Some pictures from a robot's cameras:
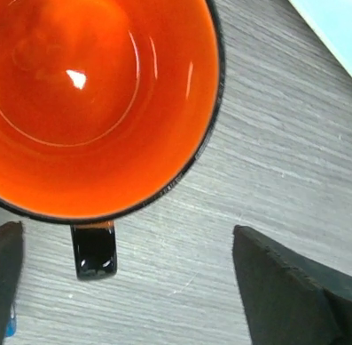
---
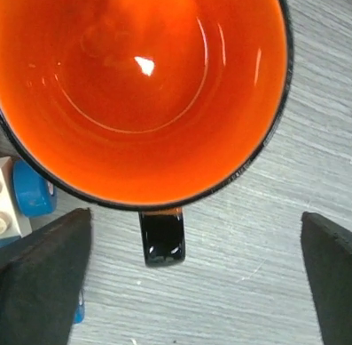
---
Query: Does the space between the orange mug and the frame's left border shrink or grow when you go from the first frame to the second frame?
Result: Grow.
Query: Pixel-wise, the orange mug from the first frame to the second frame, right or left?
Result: Right.
